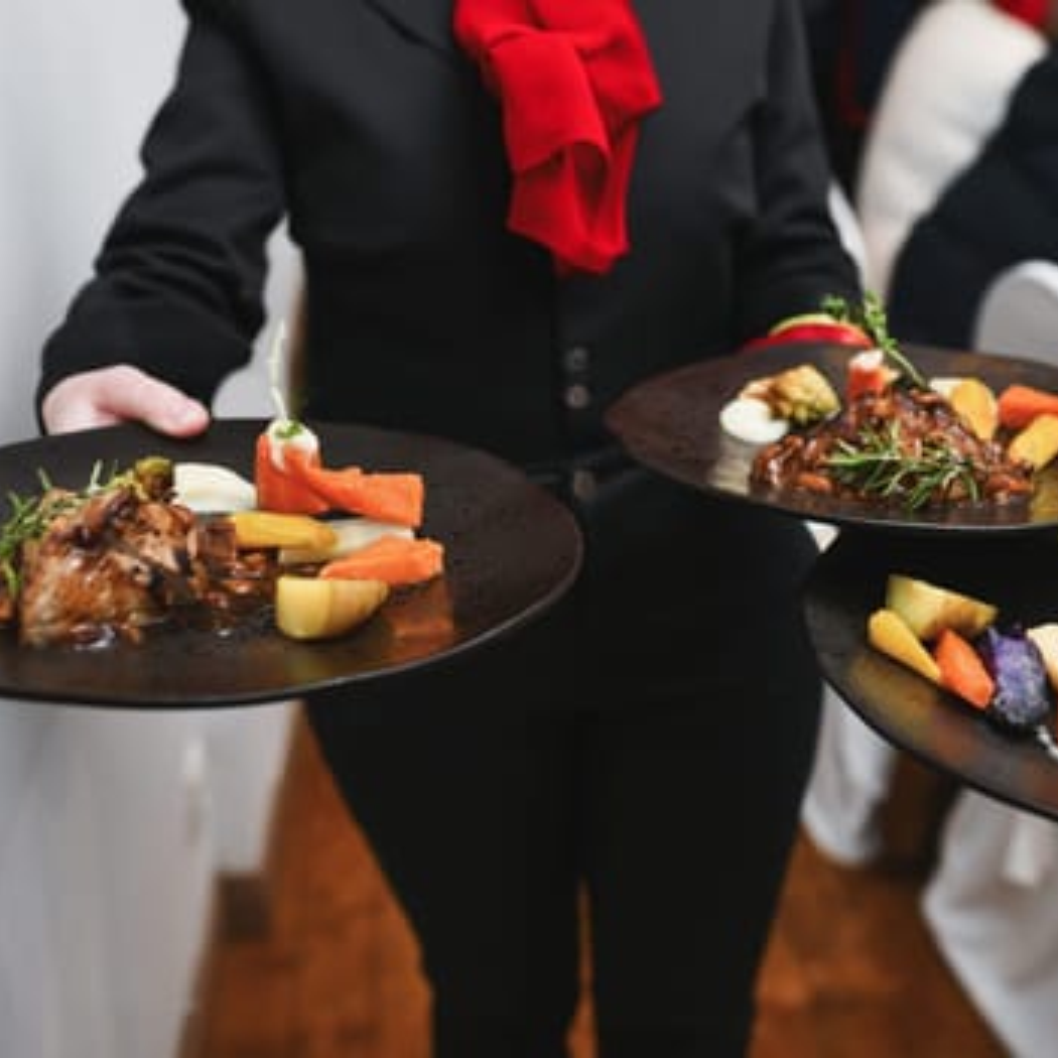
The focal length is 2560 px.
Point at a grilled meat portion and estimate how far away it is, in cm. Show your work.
Position in the image: (893, 454)
Endpoints: (760, 451), (1029, 470)
Size in pixels = √((1029 - 760)² + (470 - 451)²) = 270 px
Physical size ≈ 13.5 cm
Distance from the camera = focal length · physical size / size in pixels = 2560 · 13.5 / 270 = 128.0 cm
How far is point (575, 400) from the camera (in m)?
1.42
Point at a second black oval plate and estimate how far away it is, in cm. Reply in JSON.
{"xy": [723, 460], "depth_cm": 130.7}
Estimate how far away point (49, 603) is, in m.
1.10
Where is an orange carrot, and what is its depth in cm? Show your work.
Position in the image: (370, 494)
Endpoints: (300, 473), (421, 506)
Size in pixels = √((421 - 300)² + (506 - 473)²) = 125 px
Physical size ≈ 5.9 cm
Distance from the camera = focal length · physical size / size in pixels = 2560 · 5.9 / 125 = 120.8 cm
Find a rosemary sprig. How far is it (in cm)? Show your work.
Position in the image: (902, 467)
Endpoints: (829, 454), (980, 482)
Size in pixels = √((980 - 829)² + (482 - 454)²) = 154 px
Physical size ≈ 7.6 cm
Distance from the camera = focal length · physical size / size in pixels = 2560 · 7.6 / 154 = 126.3 cm
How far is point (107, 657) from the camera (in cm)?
110.1
